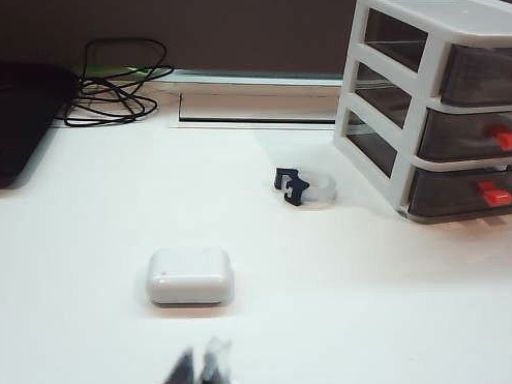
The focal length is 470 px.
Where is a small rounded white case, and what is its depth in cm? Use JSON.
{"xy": [191, 276], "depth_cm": 30.3}
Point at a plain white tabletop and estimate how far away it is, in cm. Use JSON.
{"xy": [30, 274], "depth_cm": 32.5}
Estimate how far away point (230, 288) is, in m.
0.310
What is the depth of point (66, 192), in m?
0.416
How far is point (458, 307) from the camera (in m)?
0.320
